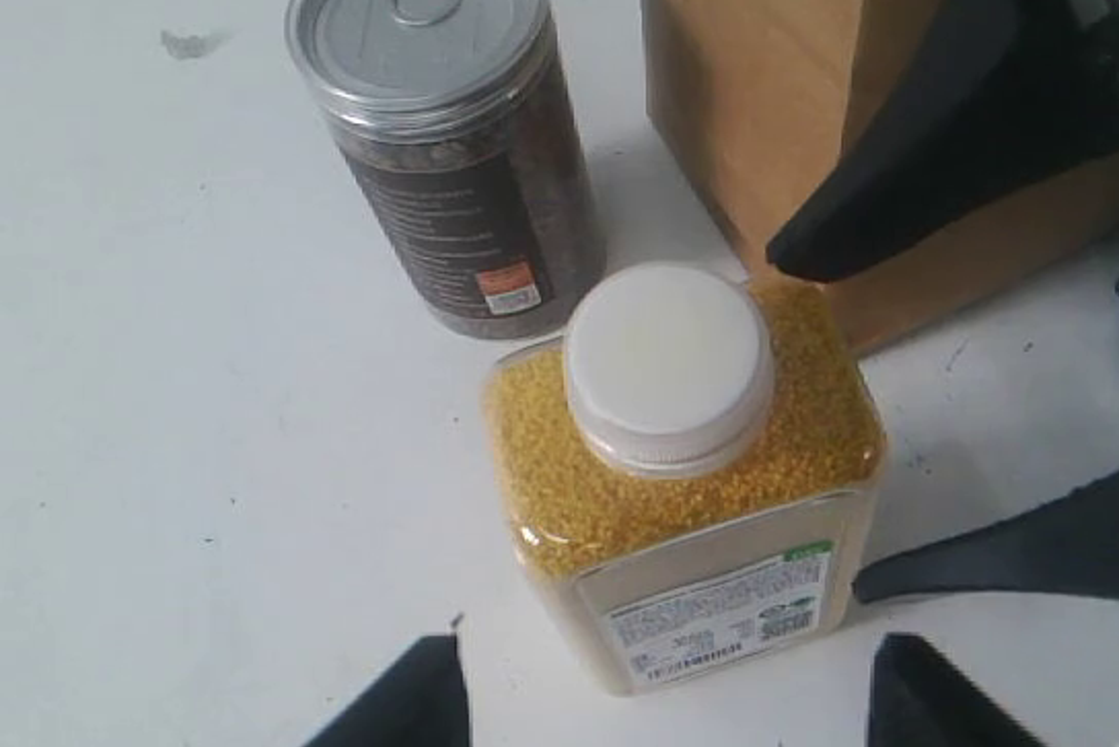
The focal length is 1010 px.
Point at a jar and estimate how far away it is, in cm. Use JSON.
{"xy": [688, 443], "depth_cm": 18.0}
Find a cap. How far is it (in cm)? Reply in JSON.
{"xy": [669, 348], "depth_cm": 18.6}
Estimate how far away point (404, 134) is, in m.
0.275
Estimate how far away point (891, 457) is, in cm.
34.4
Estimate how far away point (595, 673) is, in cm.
28.0
